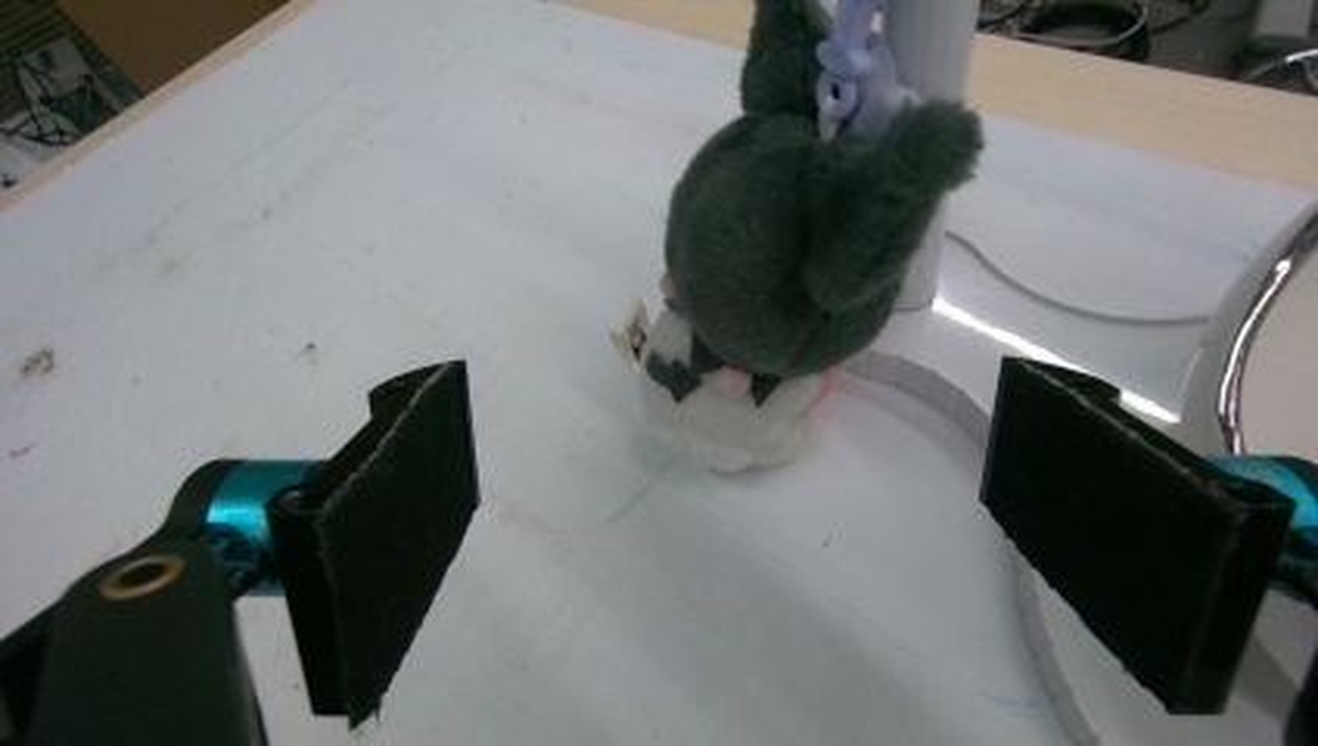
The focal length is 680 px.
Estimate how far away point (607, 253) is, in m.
0.279
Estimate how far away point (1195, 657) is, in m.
0.068
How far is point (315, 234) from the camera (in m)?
0.334
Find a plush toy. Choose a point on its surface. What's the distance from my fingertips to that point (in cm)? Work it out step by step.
Where the fingertips would meet: at (711, 411), depth ≈ 11.2 cm
Plush toy: at (812, 188), depth ≈ 13.1 cm
Forward = object depth − fingertip depth = 13.1 − 11.2 = 1.9 cm
Right of the fingertips ≈ 2.1 cm
Down from the fingertips ≈ -4.2 cm
Total distance = √(forward² + right² + down²) = √(1.9² + 2.1² + (-4.2)²) = 5.1 cm
